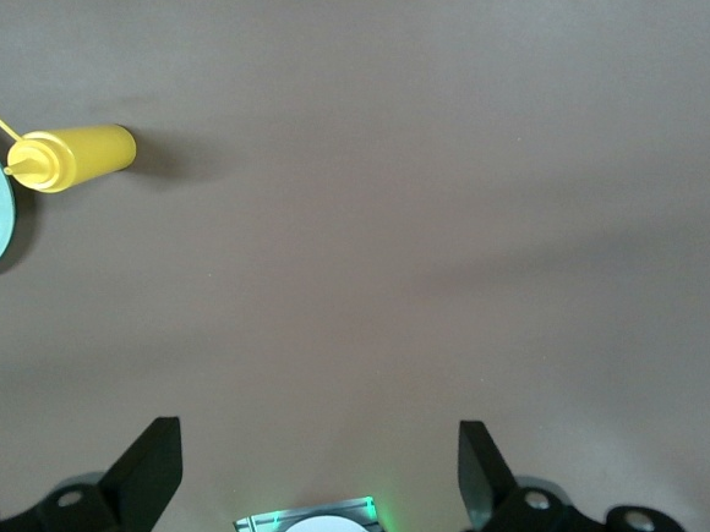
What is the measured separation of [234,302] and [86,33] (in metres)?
0.317

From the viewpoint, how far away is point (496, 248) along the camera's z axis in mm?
561

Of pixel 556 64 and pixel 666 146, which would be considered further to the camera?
pixel 666 146

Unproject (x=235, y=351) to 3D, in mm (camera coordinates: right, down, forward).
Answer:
(-146, 105, 583)

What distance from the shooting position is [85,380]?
58.2 cm

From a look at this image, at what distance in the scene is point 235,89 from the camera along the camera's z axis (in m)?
0.486

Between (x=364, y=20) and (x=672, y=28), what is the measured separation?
0.330 m

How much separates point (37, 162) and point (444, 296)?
1.413ft

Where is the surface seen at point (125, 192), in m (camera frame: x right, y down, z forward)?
(-0.250, -0.080, 0.512)

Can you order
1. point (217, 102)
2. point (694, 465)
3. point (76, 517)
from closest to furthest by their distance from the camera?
point (76, 517)
point (217, 102)
point (694, 465)

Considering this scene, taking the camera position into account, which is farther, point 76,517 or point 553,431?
point 553,431

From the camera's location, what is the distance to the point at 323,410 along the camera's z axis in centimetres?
61.8

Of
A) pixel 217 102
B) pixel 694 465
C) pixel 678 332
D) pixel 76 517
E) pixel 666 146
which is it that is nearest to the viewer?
pixel 76 517

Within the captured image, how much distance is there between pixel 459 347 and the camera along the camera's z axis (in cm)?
60.1

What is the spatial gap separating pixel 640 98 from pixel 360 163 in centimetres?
31.8

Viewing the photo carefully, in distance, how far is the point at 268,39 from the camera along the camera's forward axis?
0.473 m

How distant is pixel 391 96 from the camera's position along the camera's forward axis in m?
0.499

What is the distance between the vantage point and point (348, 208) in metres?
0.534

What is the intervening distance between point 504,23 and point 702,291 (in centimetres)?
41.9

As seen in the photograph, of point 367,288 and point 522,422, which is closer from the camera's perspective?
point 367,288

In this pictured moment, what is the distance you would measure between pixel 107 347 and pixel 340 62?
0.429 m

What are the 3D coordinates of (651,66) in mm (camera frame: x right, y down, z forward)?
(323, -217, 506)

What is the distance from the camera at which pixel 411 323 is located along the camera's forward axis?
0.586 metres
